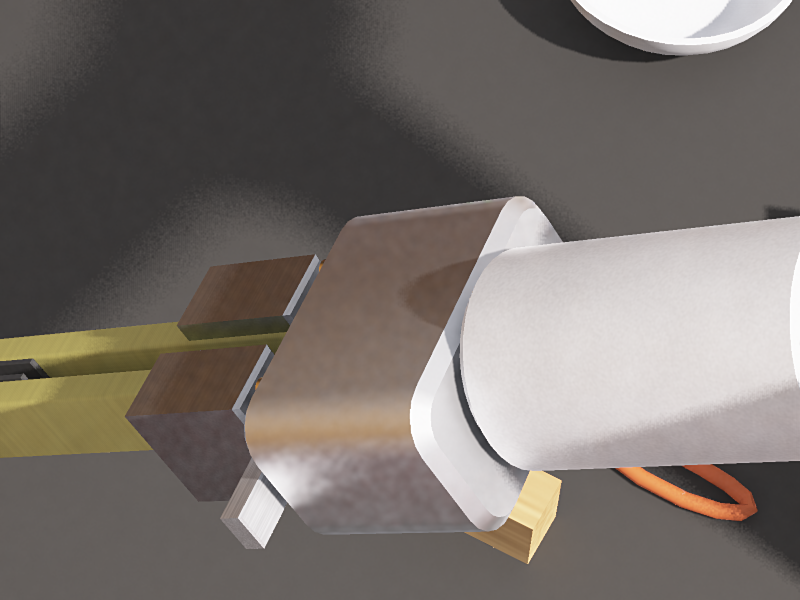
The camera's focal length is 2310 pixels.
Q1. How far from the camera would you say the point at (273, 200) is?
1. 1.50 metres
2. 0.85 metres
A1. 2

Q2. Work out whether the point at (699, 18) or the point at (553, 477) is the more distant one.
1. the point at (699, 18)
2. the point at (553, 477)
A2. 1

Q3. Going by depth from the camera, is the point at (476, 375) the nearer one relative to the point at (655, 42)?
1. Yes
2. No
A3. 1

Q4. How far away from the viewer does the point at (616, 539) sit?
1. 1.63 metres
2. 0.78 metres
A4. 2

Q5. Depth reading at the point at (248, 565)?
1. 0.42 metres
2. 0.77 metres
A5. 2

